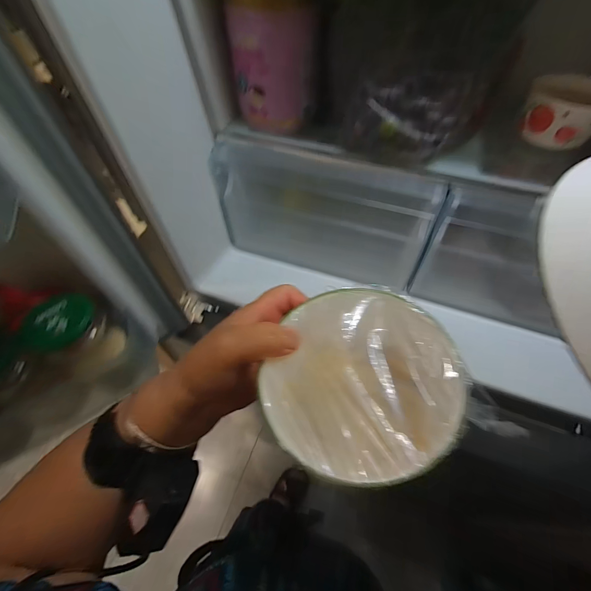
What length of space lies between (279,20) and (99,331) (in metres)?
0.442

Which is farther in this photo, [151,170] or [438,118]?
[151,170]

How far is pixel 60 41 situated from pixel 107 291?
0.805 ft

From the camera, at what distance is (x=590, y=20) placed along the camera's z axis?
0.442m

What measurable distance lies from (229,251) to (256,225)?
0.241ft

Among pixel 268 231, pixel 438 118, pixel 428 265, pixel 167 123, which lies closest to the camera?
pixel 438 118

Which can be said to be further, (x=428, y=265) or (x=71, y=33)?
(x=428, y=265)

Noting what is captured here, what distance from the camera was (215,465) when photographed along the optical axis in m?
1.160

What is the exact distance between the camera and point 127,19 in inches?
12.24

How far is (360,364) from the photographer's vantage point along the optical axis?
7.23 inches

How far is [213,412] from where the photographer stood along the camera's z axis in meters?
0.218

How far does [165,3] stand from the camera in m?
0.331

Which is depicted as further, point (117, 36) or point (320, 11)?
point (320, 11)

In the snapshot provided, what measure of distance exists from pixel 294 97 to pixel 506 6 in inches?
10.34

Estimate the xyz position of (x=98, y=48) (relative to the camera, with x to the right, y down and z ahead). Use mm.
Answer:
(-195, -246, 298)

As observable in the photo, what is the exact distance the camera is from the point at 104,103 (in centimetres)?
32.2

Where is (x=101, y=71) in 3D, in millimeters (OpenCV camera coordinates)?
(-199, -230, 308)

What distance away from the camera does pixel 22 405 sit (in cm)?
34.0

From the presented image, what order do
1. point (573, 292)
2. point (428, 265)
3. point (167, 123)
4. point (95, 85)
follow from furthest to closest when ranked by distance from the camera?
point (428, 265), point (167, 123), point (95, 85), point (573, 292)

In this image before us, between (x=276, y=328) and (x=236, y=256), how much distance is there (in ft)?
1.412

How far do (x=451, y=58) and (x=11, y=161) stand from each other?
0.446m

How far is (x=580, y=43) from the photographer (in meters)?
0.461

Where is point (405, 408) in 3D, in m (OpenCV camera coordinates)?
(0.060, 0.061, 0.161)
